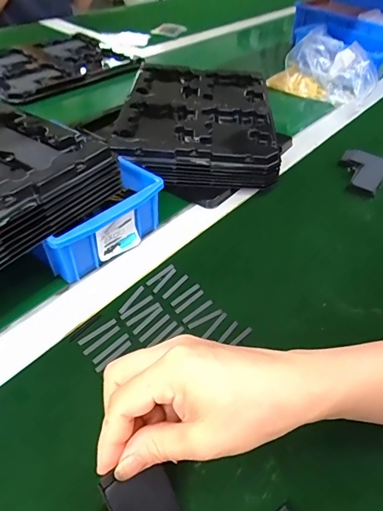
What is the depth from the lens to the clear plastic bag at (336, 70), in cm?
79.7
